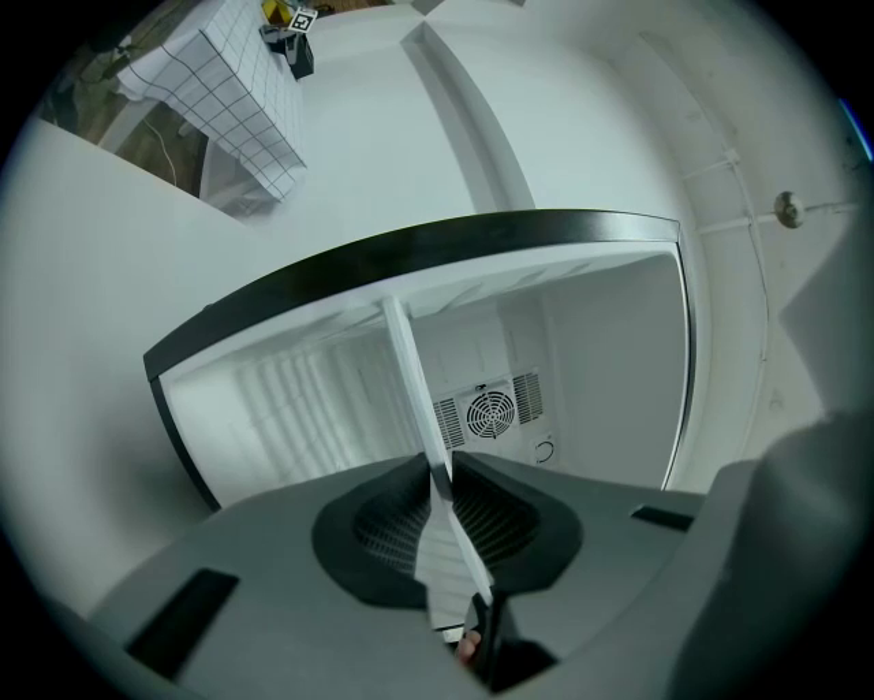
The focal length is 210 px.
The fan grille is roughly 8.4 centimetres across.
The depth at the fan grille is 32.8 centimetres.
